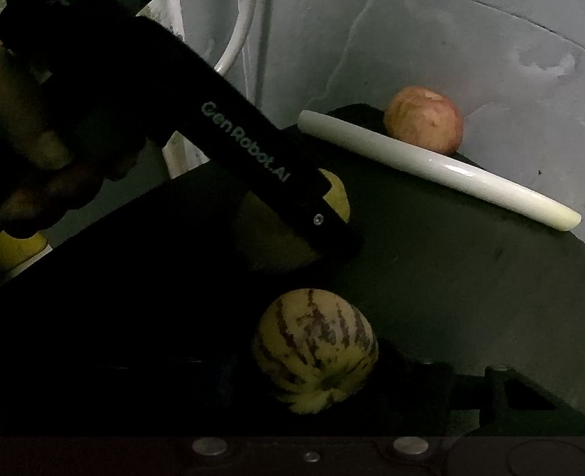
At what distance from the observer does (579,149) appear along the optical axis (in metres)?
0.187

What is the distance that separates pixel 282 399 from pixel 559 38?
28.4 cm

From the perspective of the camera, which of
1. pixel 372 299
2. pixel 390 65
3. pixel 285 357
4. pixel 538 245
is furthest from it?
pixel 390 65

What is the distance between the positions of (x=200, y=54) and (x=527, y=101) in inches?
17.11

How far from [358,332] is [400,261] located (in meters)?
0.094

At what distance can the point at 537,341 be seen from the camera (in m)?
0.160

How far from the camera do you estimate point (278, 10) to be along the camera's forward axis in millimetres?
376

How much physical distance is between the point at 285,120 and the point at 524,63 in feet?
1.181

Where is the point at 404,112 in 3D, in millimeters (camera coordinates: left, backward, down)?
(-88, -253, -102)

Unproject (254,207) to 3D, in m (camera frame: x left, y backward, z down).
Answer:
(0.019, -0.171, -0.016)

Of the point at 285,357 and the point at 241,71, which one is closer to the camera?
the point at 285,357

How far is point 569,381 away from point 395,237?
0.148 metres

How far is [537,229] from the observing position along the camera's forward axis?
22.1 centimetres

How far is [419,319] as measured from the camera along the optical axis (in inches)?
6.96

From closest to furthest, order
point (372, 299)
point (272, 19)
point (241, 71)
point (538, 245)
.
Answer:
1. point (372, 299)
2. point (538, 245)
3. point (272, 19)
4. point (241, 71)

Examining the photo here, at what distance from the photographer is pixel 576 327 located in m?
0.162

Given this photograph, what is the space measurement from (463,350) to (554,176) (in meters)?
0.174

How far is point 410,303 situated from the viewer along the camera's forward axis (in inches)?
7.24

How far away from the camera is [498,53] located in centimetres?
20.7

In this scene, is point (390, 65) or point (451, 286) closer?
point (451, 286)

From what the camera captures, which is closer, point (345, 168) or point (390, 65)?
point (345, 168)

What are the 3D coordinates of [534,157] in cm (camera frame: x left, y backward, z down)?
(-19.7, -22.6, -7.1)

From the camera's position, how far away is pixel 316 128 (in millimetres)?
279
